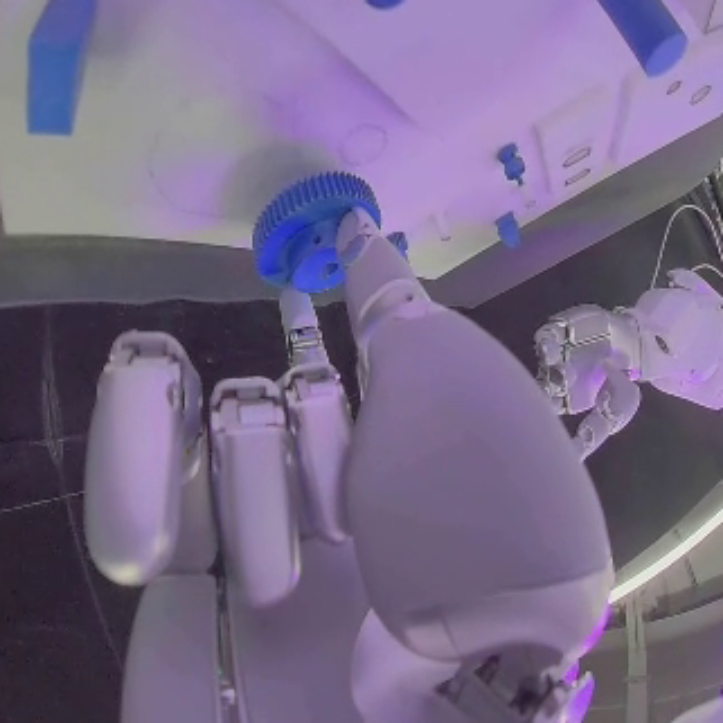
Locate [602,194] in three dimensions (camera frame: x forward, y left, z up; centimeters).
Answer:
(27.8, -29.6, 16.4)

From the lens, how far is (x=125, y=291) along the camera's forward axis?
0.164m

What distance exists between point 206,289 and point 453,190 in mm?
190

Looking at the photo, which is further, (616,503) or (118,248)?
(616,503)

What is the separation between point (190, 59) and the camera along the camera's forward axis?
0.065 meters

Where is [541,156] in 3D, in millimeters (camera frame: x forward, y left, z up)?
(173, -127, 117)

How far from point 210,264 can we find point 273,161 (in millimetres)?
87

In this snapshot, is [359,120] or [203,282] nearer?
[359,120]

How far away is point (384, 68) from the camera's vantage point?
0.271 ft

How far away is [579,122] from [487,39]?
0.374 ft

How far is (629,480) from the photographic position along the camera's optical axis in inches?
35.38

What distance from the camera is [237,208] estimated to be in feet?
0.463

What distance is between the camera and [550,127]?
5.47 inches

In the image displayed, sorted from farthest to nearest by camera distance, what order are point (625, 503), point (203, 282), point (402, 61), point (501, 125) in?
point (625, 503) > point (203, 282) > point (501, 125) > point (402, 61)

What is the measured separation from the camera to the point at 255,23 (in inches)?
2.51

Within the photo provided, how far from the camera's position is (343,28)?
66 mm

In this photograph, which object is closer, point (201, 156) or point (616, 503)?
point (201, 156)

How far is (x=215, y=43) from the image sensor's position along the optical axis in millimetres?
64

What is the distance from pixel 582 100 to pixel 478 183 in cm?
8.7

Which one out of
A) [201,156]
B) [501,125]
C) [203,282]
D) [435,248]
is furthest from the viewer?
[435,248]

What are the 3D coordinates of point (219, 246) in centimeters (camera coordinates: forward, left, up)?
(16.7, 8.6, 5.4)

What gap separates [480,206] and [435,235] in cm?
4.6
